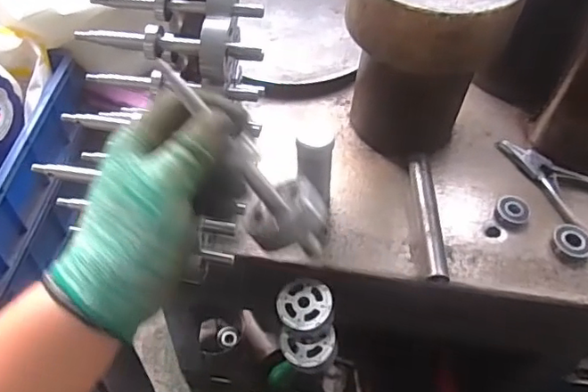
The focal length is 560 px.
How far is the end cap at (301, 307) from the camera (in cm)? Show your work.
Edge pixels: (275, 307), (333, 307)
True span ≈ 5.6 cm
Span in the image = 333 − 275 = 58 px
Depth = focal length × true span / span in the image = 560 × 5.6 / 58 = 54.1 cm
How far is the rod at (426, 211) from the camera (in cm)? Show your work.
Edge pixels: (418, 157), (438, 281)
True span ≈ 12.5 cm
Span in the image = √((438 − 418)² + (281 − 157)²) = 126 px
Depth = focal length × true span / span in the image = 560 × 12.5 / 126 = 55.6 cm
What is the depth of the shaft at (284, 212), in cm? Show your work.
Edge pixels: (167, 63), (308, 255)
True span ≈ 15.1 cm
Span in the image = √((308 − 167)² + (255 − 63)²) = 238 px
Depth = focal length × true span / span in the image = 560 × 15.1 / 238 = 35.5 cm
